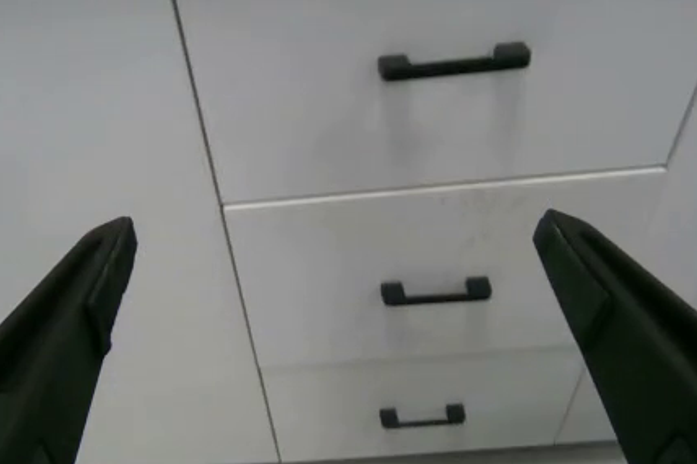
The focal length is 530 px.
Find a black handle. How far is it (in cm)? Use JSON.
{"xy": [510, 54], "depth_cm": 36.1}
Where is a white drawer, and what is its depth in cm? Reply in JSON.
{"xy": [320, 129], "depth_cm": 40.6}
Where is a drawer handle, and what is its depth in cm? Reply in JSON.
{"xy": [453, 419], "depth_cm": 65.2}
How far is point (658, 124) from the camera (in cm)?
40.5
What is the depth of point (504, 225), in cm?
46.7
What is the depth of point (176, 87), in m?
0.381
